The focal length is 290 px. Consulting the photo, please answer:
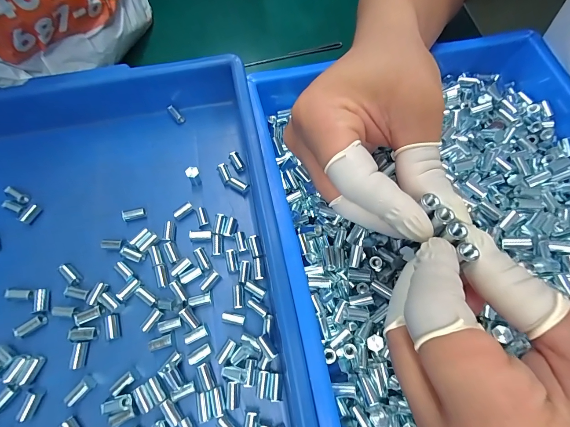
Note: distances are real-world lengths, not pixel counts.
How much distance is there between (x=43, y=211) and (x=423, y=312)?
29.3 cm

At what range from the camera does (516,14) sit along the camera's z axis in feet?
1.066

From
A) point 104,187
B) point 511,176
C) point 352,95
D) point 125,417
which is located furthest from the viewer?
point 104,187

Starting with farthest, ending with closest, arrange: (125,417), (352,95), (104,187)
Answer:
(104,187) > (125,417) > (352,95)

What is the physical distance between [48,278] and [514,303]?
293 millimetres

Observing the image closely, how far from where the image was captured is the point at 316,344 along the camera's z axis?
7.71 inches

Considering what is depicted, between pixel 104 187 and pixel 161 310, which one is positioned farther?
pixel 104 187

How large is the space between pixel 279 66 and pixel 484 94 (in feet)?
0.689

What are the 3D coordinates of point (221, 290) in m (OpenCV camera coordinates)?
(-0.049, 0.060, 0.223)

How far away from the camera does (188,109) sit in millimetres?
285

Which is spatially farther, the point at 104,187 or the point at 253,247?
the point at 104,187

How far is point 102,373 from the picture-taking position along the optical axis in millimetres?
198

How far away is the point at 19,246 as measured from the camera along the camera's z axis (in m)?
0.232

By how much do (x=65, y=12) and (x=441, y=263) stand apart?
32.8 cm

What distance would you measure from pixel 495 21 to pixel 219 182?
36.7 centimetres

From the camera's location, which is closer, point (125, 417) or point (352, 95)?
point (352, 95)

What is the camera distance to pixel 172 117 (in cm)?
28.2

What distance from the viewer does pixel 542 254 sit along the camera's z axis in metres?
0.205

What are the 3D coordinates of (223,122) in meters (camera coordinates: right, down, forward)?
(-0.061, -0.091, 0.286)

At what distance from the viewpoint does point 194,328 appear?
0.673 ft

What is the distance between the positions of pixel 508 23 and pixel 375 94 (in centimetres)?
32.7

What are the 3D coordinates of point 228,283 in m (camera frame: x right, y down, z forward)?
(-0.044, 0.055, 0.225)

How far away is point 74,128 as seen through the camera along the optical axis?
0.279 m
